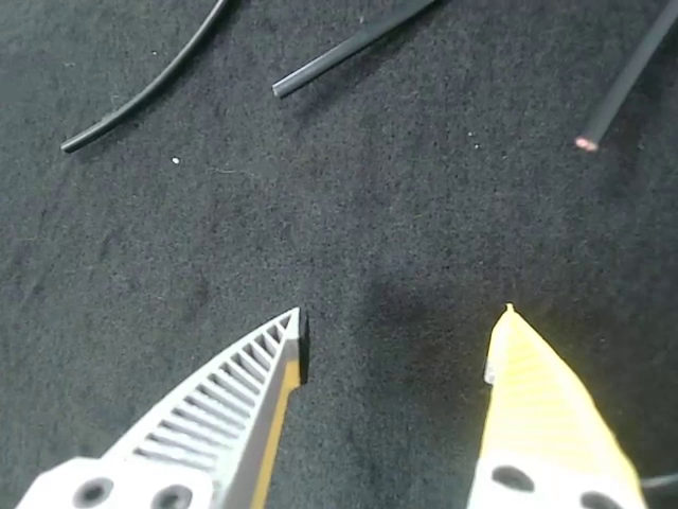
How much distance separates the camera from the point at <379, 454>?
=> Estimated at 137 millimetres.
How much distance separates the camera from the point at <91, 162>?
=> Estimated at 180 millimetres.
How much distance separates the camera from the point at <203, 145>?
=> Estimated at 166 millimetres.
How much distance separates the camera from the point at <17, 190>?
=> Estimated at 191 millimetres.
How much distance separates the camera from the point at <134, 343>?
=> Estimated at 166 millimetres.
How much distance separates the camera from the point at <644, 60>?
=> Estimated at 125 millimetres.
